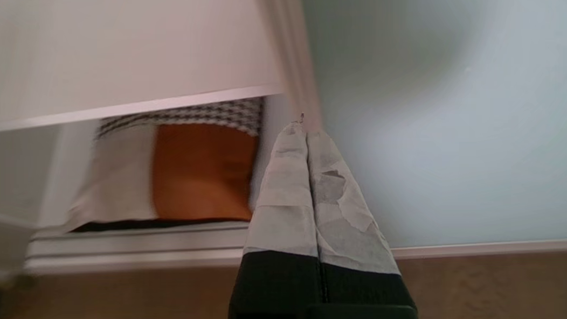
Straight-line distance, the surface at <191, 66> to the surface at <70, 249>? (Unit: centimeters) 74
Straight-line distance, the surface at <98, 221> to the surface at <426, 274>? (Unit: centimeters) 71
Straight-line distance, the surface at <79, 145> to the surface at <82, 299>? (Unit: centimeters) 40
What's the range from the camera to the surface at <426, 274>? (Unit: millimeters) 753
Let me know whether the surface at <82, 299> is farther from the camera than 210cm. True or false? False.
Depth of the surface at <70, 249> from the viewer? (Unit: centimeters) 82
